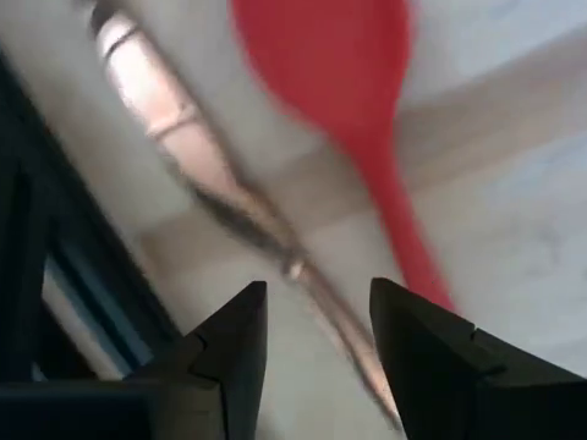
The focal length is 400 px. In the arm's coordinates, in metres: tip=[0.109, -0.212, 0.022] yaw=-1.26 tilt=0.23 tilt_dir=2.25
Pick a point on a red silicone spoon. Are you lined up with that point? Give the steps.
Red silicone spoon: at (328, 47)
Spot straight below the gripper: (326, 244)
Gap right in the picture ~ -0.003 m
Gap up in the picture ~ 0.062 m
Picture right, in the arm's axes = (cos(yaw), sin(yaw)) = (cos(-1.26), sin(-1.26)) = (0.306, -0.952)
Picture up, in the arm's axes = (-sin(yaw), cos(yaw)) = (0.952, 0.306)
Move = gap right * picture right + gap up * picture up = -0.003 * (0.306, -0.952) + 0.062 * (0.952, 0.306) = (0.058, 0.022) m
New position = tip + move = (0.109, -0.212) + (0.058, 0.022) = (0.167, -0.190) m
Distance to move = sqrt(0.058**2 + 0.022**2) = 0.062 m
Lined up (within 0.02 m)? 0.062 >= 0.02, so no
